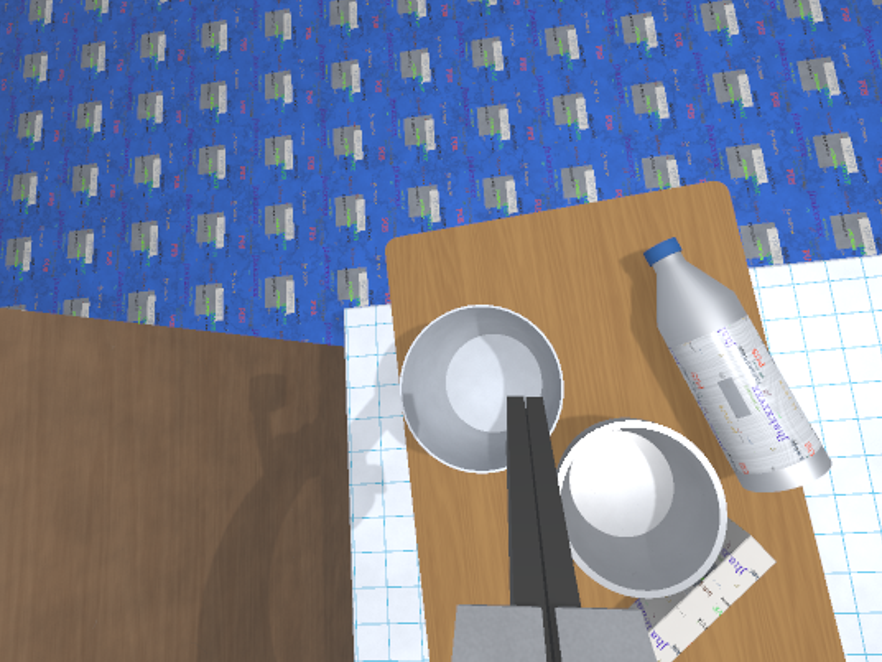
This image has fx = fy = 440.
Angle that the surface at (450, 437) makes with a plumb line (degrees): 8
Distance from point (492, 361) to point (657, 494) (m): 0.187
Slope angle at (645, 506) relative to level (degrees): 0
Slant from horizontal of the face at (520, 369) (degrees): 0
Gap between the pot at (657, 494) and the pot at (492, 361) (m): 0.023
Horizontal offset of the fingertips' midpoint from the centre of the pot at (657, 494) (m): 0.112
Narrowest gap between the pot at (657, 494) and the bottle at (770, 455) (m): 0.026
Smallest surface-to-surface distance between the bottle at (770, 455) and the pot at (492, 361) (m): 0.099
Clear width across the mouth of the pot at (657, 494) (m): 0.114
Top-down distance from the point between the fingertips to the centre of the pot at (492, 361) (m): 0.037
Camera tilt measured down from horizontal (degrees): 77
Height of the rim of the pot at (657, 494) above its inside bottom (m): 0.068
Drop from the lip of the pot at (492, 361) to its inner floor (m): 0.100
